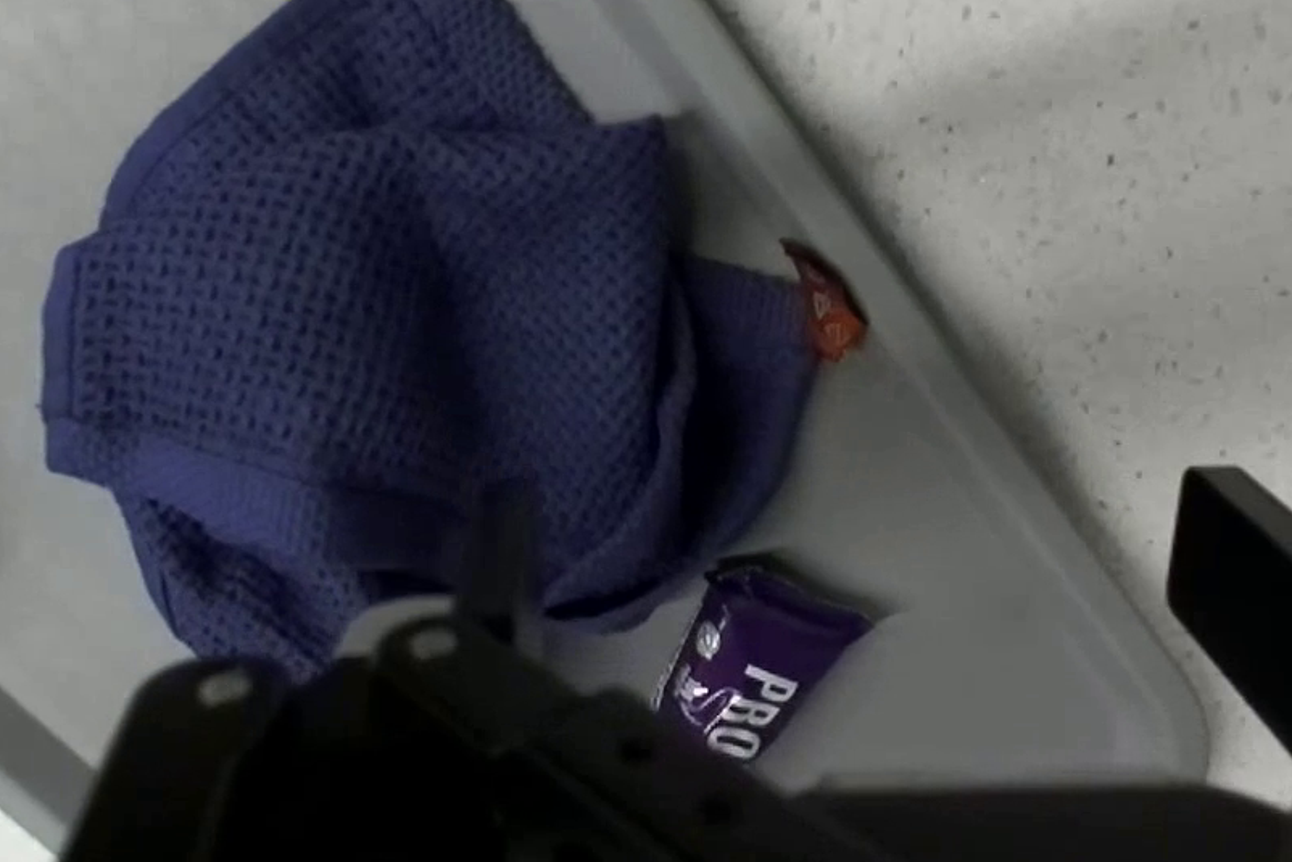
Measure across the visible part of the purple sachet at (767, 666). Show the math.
Real size ≈ 3.7 cm
Endpoints: (693, 622), (809, 691)
Size in the image = √((809 - 693)² + (691 - 622)²) = 135 px
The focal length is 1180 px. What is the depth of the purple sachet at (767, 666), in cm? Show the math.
Depth = focal length · real size / size in the image = 1180 · 3.7 / 135 = 32.3 cm
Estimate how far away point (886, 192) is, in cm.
29.0
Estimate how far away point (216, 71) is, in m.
0.270
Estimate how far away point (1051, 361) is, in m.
0.304
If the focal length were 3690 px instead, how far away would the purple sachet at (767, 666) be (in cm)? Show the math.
Depth = focal length · real size / size in the image = 3690 · 3.7 / 135 = 101.1 cm
